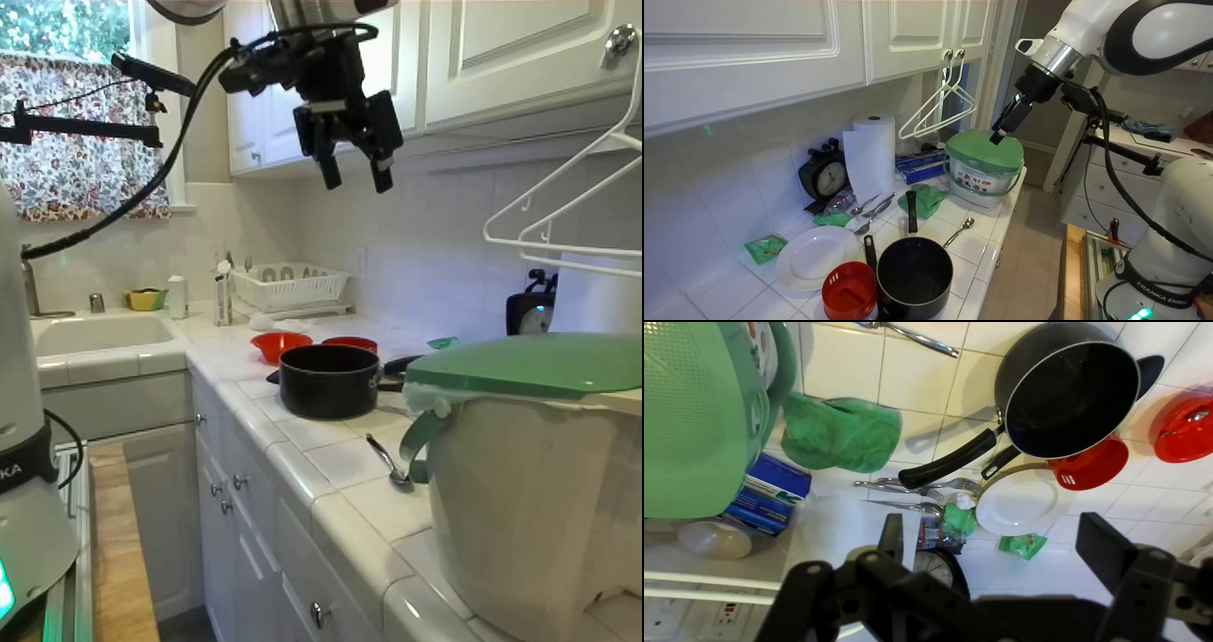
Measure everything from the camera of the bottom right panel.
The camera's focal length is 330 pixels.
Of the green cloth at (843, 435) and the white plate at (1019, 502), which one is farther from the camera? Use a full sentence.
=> Looking at the white plate at (1019, 502) and the green cloth at (843, 435), the one further back is the white plate.
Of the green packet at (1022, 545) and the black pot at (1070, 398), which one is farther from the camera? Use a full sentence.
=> Looking at the black pot at (1070, 398) and the green packet at (1022, 545), the one further back is the green packet.
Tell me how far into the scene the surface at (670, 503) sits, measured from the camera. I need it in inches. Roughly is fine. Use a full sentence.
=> The z-distance from the camera to the surface at (670, 503) is 13 inches.
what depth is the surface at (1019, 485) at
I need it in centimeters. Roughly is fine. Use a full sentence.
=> The distance between the lens and the surface at (1019, 485) is 66 centimeters.
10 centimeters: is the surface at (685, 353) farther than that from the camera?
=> yes
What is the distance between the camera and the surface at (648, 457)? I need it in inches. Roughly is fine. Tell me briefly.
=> The surface at (648, 457) sits 12 inches from the camera.
